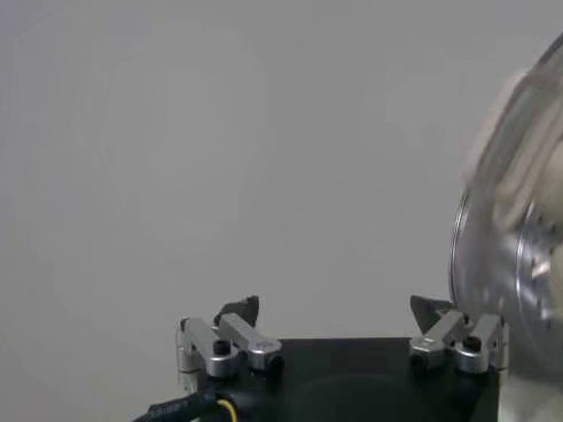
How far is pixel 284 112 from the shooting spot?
0.56m

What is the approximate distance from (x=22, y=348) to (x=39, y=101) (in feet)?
1.24

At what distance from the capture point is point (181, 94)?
22.47 inches

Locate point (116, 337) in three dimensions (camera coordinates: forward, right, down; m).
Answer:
(0.596, -0.251, 0.194)

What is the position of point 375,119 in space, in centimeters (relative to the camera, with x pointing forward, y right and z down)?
(54.0, 13.8, -13.3)

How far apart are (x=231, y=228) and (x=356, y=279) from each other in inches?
7.85

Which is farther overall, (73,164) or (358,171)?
(73,164)

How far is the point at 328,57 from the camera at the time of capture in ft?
1.78

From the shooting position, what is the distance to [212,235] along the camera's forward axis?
57.2 centimetres

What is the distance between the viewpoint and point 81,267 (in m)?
0.60

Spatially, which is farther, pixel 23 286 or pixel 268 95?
pixel 23 286

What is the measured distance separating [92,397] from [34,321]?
14.7 cm

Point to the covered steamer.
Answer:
(484, 287)

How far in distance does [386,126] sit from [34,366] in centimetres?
65.2

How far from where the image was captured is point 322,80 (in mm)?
545

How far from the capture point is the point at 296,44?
545 mm

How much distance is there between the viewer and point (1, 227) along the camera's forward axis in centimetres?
60.5
